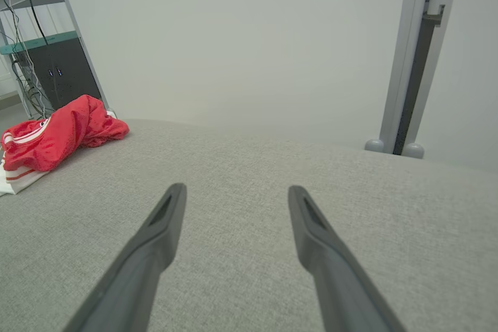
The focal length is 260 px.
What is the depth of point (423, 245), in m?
0.19
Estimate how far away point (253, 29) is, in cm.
59.9
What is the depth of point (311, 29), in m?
0.54
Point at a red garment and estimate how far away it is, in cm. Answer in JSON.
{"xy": [40, 142], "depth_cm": 39.0}
